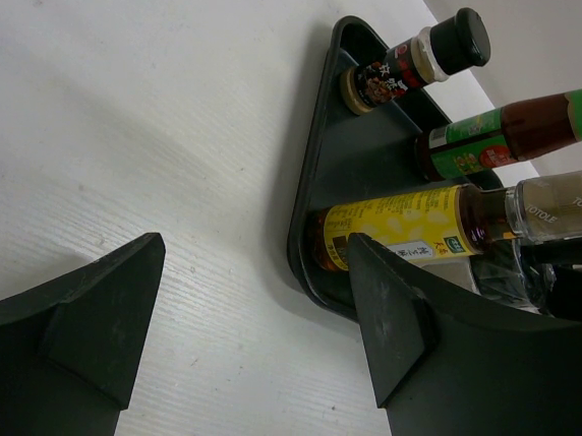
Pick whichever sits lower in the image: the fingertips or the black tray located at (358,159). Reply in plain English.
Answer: In the image, the fingertips appear lower than the black tray located at (358,159).
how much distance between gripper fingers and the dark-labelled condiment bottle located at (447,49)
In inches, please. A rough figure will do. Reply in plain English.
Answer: From the fingertips, the distance to the dark-labelled condiment bottle located at (447,49) comes to 8in.
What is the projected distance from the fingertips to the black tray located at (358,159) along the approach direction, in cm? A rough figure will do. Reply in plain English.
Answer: Ignoring sideways offset, the black tray located at (358,159) is ahead of the fingertips along the tool axis by 15cm.
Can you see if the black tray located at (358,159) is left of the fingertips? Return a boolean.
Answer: false
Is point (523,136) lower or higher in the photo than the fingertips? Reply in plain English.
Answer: In the photo, point (523,136) appears higher than the fingertips.
